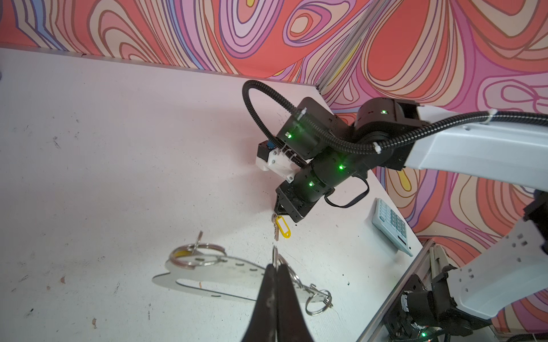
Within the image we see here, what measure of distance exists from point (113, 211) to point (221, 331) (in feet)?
0.779

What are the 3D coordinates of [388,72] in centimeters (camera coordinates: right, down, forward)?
(41.4, -32.7, 70.3)

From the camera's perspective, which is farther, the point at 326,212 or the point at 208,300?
the point at 326,212

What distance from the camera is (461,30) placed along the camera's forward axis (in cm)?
54.7

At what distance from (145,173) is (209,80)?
1.076ft

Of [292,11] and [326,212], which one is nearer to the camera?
[326,212]

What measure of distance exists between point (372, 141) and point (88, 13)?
58.3 cm

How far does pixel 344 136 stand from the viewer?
0.840 feet

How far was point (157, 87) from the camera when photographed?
1.502 feet

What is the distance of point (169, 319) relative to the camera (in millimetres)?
265

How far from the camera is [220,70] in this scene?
0.629 metres

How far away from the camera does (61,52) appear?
1.328ft

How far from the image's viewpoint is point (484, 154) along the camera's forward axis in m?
0.210

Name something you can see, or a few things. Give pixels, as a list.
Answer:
- wire ring [275,256]
- big ring [197,256]
- yellow tag [180,253]

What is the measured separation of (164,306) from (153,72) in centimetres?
47.7

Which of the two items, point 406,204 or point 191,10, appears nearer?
point 191,10

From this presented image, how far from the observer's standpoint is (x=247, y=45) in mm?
606

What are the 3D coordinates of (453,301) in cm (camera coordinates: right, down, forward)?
(33.0, 23.2, 35.5)
